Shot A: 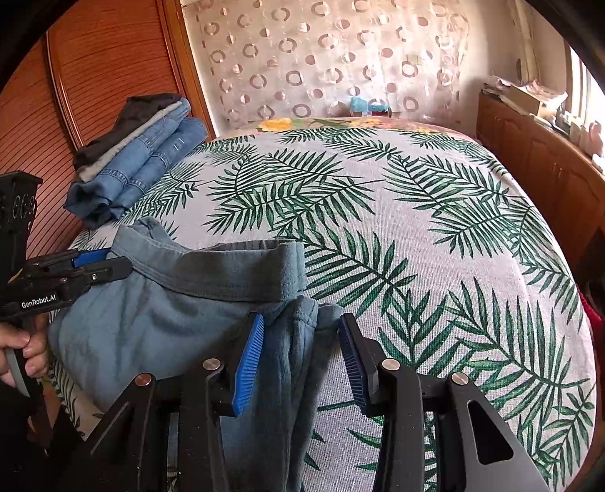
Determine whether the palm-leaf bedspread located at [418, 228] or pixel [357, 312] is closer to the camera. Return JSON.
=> {"result": "pixel [357, 312]"}
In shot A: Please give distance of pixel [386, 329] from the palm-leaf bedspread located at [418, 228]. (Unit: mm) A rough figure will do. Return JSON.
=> {"result_mm": 100}
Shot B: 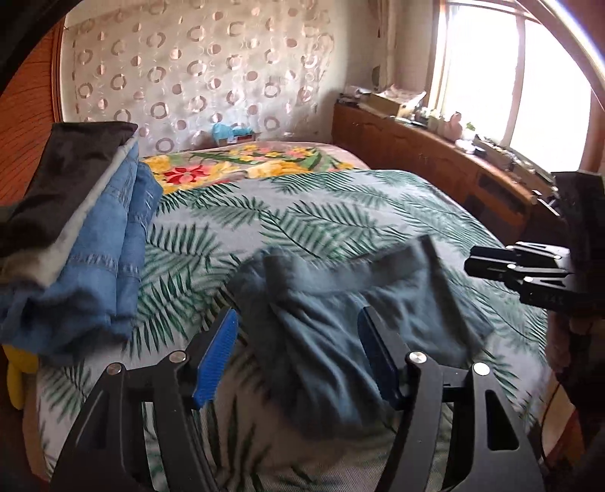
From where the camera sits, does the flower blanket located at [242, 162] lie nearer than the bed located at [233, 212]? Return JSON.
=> {"result": false}
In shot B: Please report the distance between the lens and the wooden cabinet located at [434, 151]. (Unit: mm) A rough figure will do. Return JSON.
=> {"result_mm": 1117}
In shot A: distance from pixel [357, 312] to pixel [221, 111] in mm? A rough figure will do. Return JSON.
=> {"result_mm": 2181}
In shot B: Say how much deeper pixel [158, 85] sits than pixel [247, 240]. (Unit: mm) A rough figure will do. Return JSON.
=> {"result_mm": 889}
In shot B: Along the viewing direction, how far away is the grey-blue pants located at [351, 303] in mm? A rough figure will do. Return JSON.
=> {"result_mm": 170}
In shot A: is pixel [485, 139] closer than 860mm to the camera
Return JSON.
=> {"result": false}
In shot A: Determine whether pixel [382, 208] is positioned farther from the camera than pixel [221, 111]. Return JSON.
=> {"result": false}
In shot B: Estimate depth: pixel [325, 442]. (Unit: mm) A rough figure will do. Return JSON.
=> {"result_mm": 114}
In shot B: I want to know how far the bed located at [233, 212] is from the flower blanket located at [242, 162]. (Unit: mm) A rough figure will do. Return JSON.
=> {"result_mm": 841}
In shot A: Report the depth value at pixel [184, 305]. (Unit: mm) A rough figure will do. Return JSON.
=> {"result_mm": 157}
